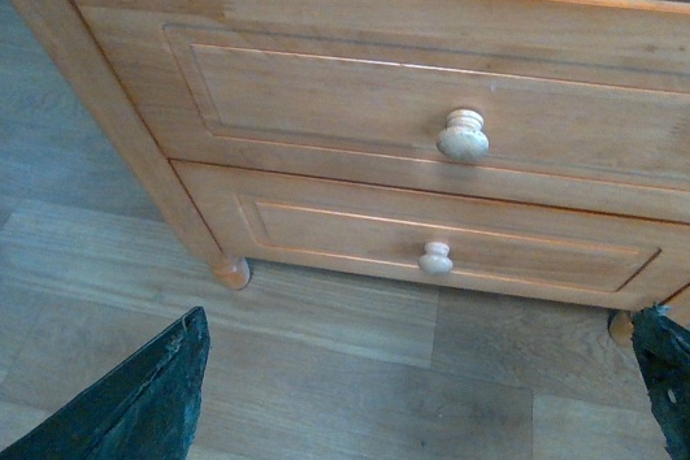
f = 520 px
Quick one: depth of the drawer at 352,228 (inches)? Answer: Around 15.2 inches.
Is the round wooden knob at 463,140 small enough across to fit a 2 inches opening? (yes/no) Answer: Yes.
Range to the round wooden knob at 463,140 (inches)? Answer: Around 9.6 inches.
